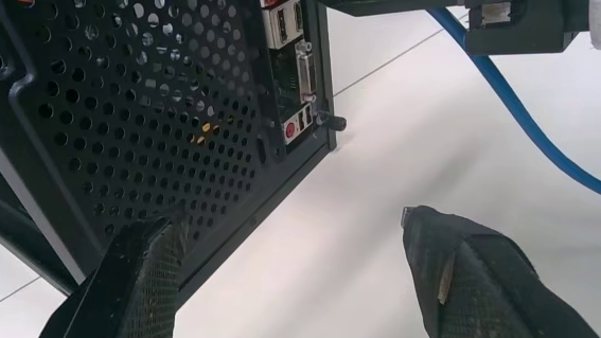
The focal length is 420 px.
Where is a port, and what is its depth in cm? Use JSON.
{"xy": [279, 18], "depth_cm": 21.6}
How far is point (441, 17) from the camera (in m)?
0.152
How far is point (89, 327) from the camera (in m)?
0.062
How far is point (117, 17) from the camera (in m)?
0.148
